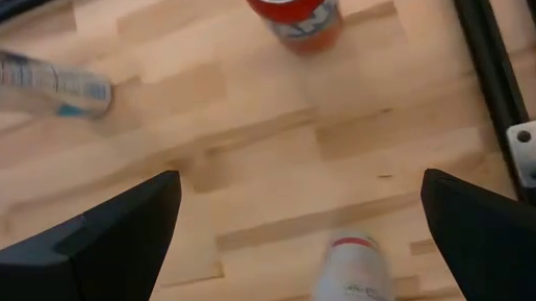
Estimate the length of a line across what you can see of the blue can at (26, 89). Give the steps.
Actual size ≈ 4.8 cm
Edges: (25, 111), (30, 57)
Size in the image = √((30 − 25)² + (111 − 57)²) = 54 px
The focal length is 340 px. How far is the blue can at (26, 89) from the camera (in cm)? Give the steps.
Distance = focal length × actual size / size in the image = 340 × 4.8 / 54 = 30.2 cm
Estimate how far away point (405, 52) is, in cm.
32.0
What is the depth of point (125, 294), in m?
0.076
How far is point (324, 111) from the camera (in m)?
0.336
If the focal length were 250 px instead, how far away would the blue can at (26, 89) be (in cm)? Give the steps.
Distance = focal length × actual size / size in the image = 250 × 4.8 / 54 = 22.2 cm
